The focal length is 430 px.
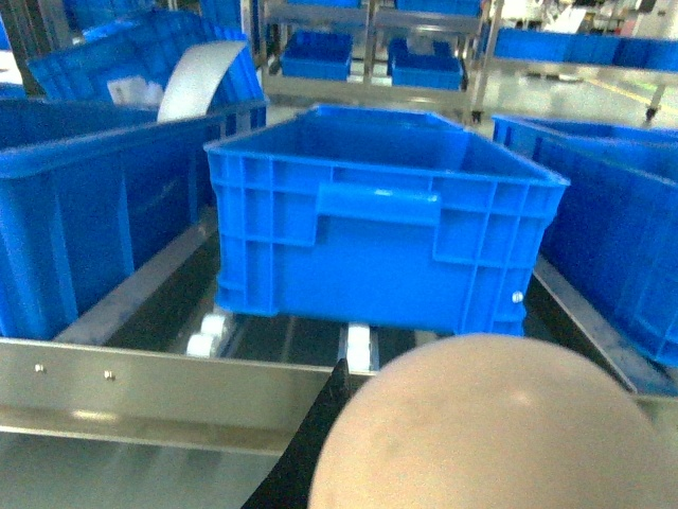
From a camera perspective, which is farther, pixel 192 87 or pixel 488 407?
pixel 192 87

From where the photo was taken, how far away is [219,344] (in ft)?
1.370

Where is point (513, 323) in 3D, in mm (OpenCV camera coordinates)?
(160, 53, 413)

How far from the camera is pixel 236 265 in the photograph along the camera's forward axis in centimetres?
40.4

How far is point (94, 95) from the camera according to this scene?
2.435ft

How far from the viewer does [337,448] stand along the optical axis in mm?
80

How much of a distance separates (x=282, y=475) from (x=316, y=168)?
0.295m

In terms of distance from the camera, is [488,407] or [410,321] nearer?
[488,407]

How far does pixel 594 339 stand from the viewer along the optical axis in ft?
1.332

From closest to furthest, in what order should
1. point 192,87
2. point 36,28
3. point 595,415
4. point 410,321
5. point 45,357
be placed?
point 595,415
point 45,357
point 410,321
point 192,87
point 36,28

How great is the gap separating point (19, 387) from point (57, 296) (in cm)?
7.8

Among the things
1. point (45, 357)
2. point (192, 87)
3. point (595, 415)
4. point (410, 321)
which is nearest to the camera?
point (595, 415)

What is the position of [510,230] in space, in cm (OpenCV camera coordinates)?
(14.1, -3.4, 37.2)

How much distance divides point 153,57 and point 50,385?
0.610 meters

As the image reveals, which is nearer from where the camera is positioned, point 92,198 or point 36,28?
point 92,198

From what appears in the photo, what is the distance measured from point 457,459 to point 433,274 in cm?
32.9

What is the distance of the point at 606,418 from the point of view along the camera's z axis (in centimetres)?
7.4

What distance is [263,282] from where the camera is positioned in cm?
40.0

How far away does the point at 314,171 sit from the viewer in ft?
1.166

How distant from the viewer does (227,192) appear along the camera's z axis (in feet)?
1.237

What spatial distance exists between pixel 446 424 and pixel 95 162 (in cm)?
40.8

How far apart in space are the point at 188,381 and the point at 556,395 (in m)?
0.313

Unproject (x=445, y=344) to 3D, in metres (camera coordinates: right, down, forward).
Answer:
(0.022, 0.017, 0.095)
